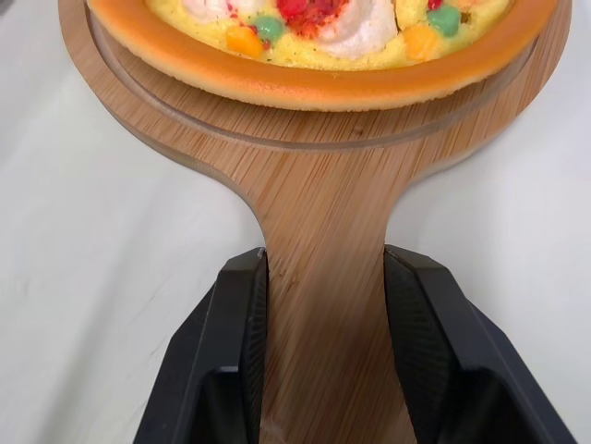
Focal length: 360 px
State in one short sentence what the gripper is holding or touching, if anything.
The gripper is holding the handle of a wooden board.
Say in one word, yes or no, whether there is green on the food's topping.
Yes
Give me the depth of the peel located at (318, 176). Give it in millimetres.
The image puts the peel located at (318, 176) at a depth of 103 mm.
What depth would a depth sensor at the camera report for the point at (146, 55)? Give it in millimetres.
Looking through the camera, the point at (146, 55) is about 96 mm away.
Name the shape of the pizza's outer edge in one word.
Round
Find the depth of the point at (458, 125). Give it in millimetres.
The point at (458, 125) appears at a camera distance of 110 mm.
